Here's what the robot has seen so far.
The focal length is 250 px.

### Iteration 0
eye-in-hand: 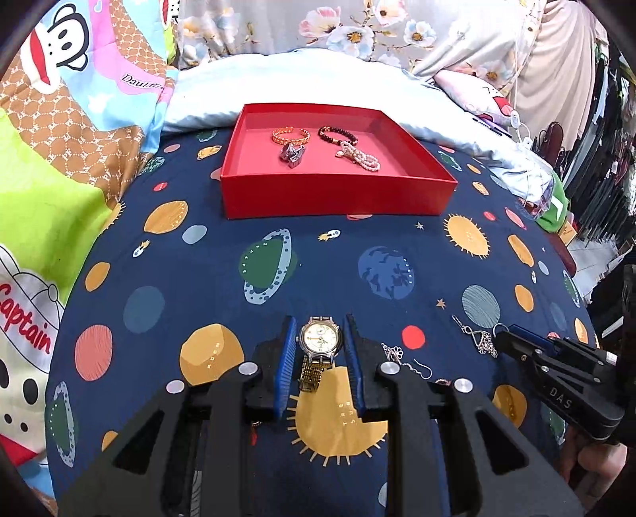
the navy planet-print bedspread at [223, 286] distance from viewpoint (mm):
176

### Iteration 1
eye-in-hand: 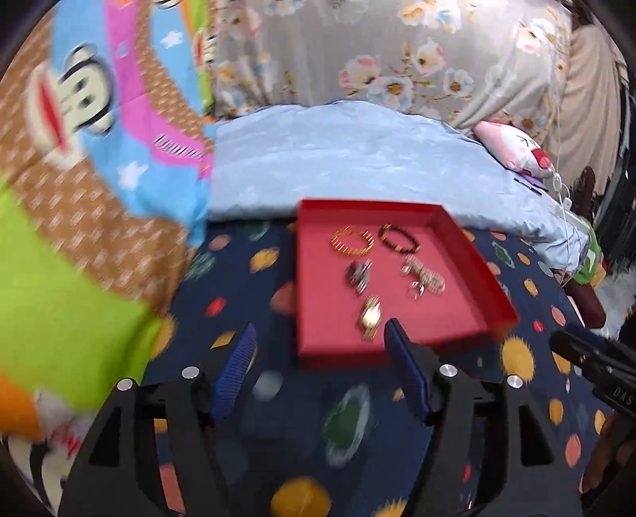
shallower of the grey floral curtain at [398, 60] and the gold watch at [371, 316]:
gold watch
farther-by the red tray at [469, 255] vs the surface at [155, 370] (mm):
105
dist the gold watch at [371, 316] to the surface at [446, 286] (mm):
133
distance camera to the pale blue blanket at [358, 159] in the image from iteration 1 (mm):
527
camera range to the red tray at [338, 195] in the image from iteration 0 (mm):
220
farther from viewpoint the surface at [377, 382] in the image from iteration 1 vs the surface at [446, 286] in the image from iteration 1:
surface at [446, 286] in the image from iteration 1
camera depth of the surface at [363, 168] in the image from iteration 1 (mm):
488
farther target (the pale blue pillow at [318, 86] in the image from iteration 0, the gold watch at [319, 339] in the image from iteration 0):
pale blue pillow
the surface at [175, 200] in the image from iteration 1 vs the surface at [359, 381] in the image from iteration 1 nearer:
surface at [359, 381] in the image from iteration 1
